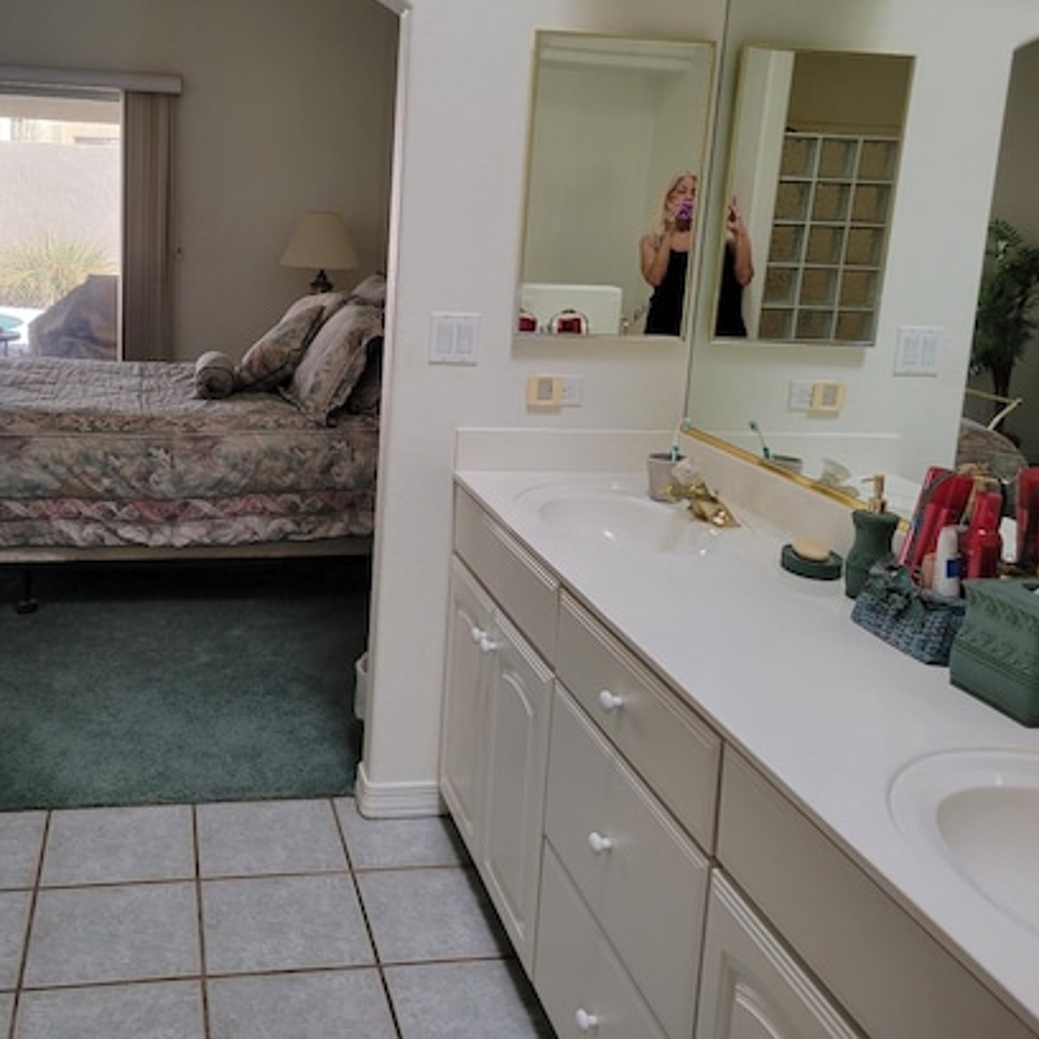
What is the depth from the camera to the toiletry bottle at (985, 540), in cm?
163.2
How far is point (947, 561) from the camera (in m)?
1.65
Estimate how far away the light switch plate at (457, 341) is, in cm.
258.2
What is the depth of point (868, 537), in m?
1.83
